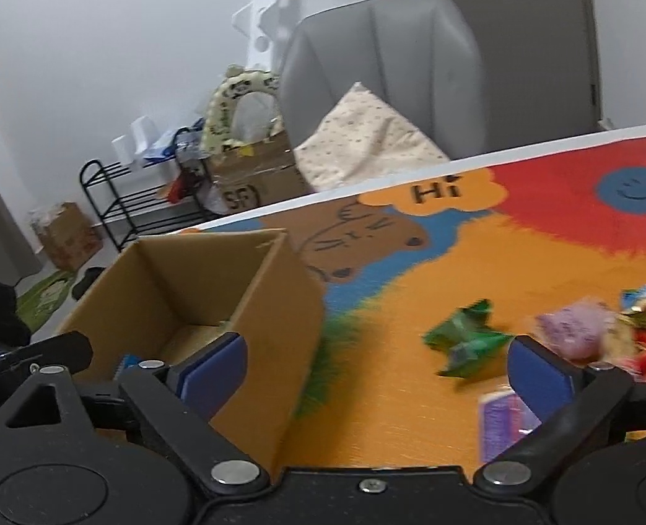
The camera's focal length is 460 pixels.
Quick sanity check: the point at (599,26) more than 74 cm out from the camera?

Yep.

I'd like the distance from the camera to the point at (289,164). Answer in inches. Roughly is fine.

70

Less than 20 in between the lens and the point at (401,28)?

Nope.

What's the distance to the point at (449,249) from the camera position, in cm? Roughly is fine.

41

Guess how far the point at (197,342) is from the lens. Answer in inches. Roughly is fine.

16

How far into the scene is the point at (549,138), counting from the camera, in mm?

1877

